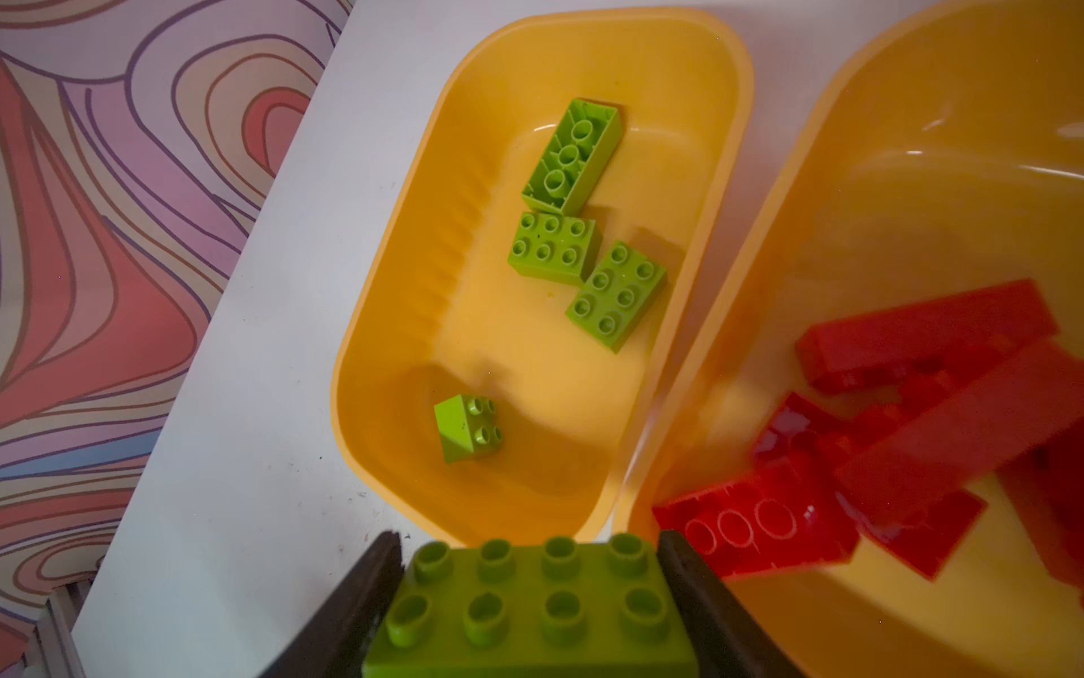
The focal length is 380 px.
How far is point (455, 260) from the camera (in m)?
0.259
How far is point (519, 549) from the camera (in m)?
0.087
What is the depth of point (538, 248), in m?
0.219
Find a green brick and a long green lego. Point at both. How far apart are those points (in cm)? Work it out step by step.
Green brick: at (626, 281), depth: about 19.7 cm
Long green lego: at (585, 139), depth: about 22.3 cm
Offset across the image: about 8.3 cm
Depth offset = 22.3 - 19.7 = 2.6 cm
Straight-line distance = sqrt(offset across the image^2 + depth offset^2) = sqrt(8.3^2 + 2.6^2) = 8.7 cm
